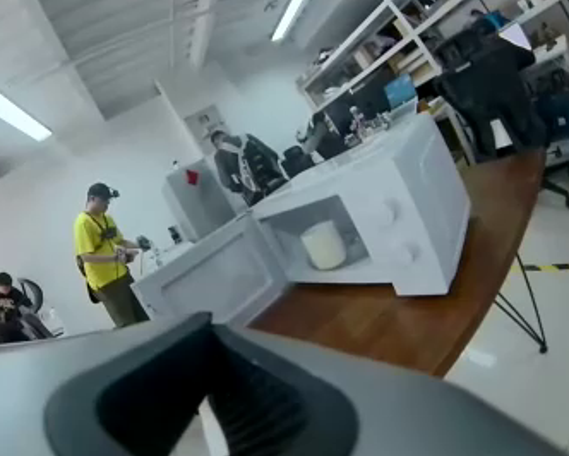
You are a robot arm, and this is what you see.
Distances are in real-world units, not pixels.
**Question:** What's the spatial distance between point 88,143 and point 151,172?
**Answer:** Around 0.95 meters, point to point.

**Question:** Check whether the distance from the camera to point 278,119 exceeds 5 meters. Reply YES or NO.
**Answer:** NO.

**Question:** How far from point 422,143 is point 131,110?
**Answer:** I get 3.50 meters.

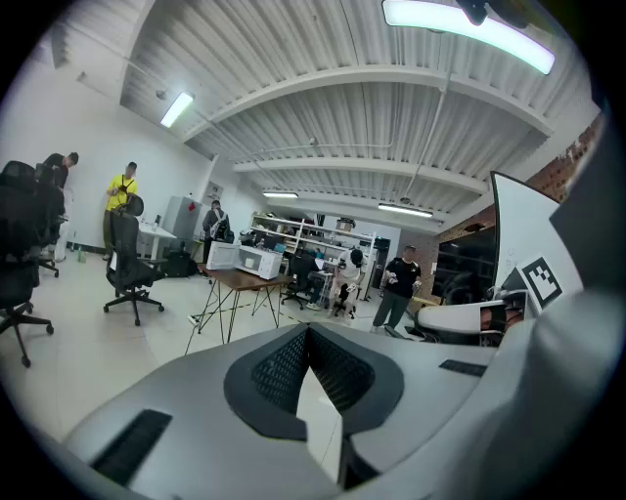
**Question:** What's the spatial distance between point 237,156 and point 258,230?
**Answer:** Around 2.34 meters, point to point.

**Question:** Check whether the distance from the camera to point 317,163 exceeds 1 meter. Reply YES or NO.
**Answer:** YES.

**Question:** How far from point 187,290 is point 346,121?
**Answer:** I get 3.49 meters.

